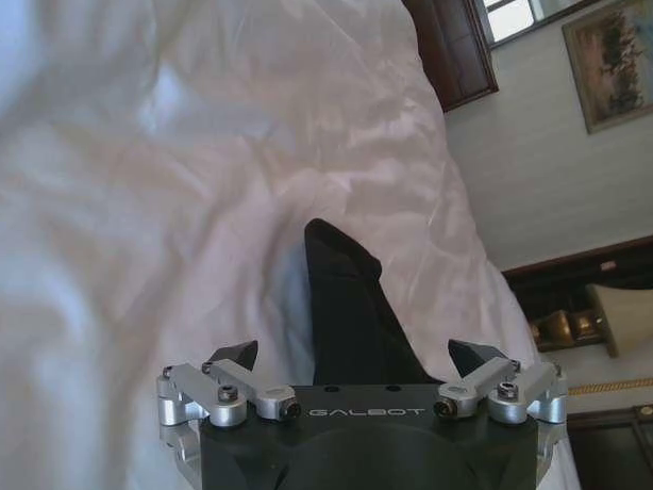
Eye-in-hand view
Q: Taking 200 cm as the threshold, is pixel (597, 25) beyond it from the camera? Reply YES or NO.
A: YES
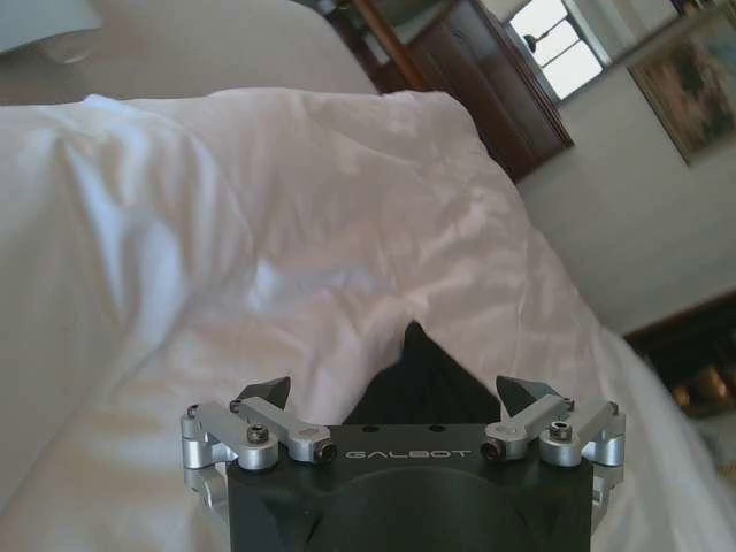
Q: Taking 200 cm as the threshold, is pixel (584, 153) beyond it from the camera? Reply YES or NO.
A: YES
